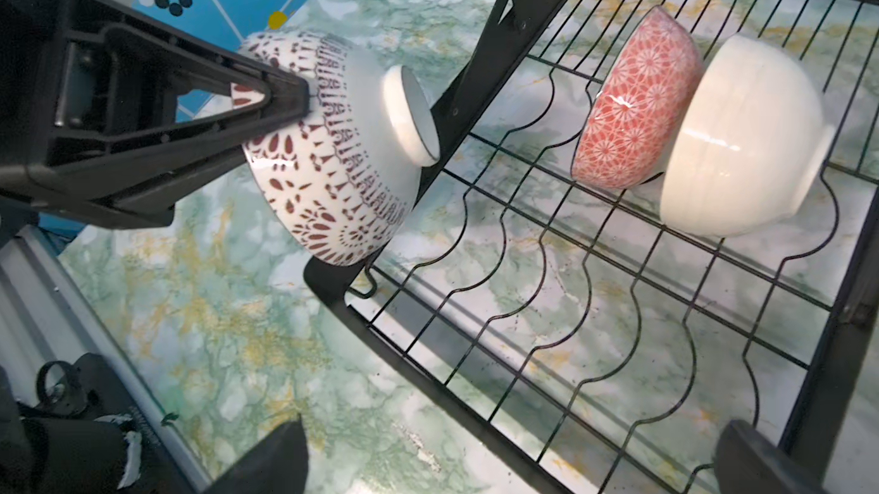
Is the gripper's aim off the pink bowl @ (650, 83) by no more than 1.9 in?
No.
To center the gripper on the cream bowl @ (756, 131), go left or right?
Right.
Figure out if the end effector must move up or down in its own image frame to point at the cream bowl @ (756, 131).
Up.
